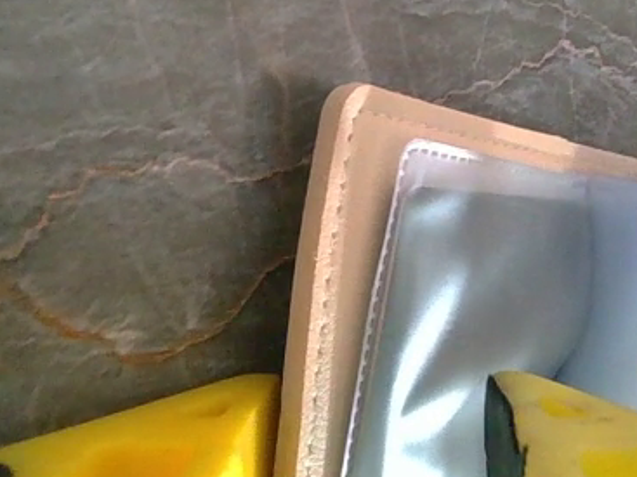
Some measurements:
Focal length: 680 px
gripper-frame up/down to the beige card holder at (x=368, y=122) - Up by 0.039 m
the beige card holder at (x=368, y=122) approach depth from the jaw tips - 0.008 m
